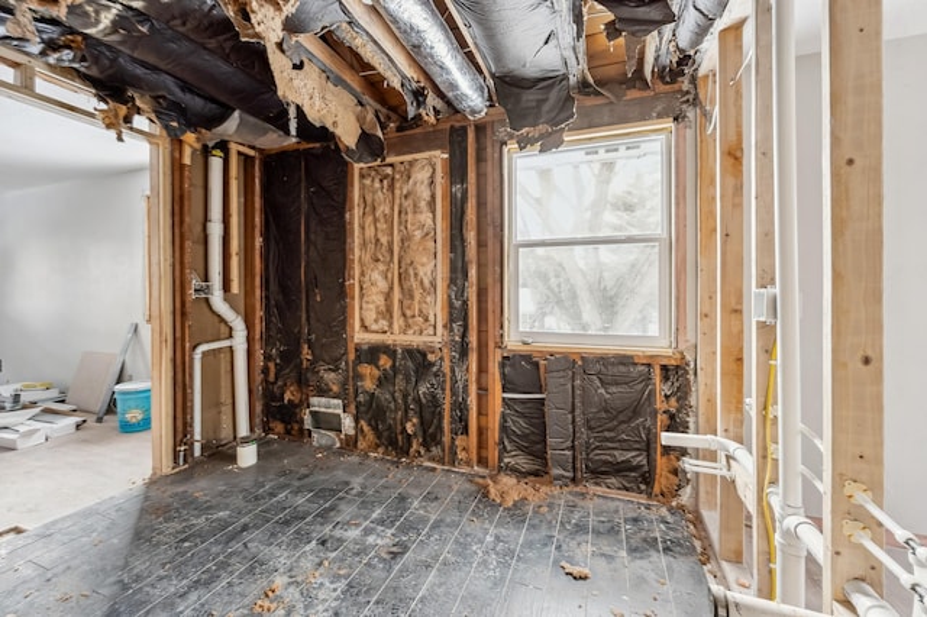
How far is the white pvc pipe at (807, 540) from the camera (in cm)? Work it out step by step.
Endpoints: (782, 521), (823, 559)
Real size ≈ 15.7 cm
Apparent size = √((823 - 782)² + (559 - 521)²) = 56 px
Focal length ≈ 400 px
Depth = focal length · real size / apparent size = 400 · 15.7 / 56 = 112.1 cm
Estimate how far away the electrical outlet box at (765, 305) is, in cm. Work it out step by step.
Endpoints: (766, 287), (766, 324)
Real size ≈ 12.2 cm
Apparent size = 324 - 287 = 37 px
Depth = focal length · real size / apparent size = 400 · 12.2 / 37 = 131.9 cm
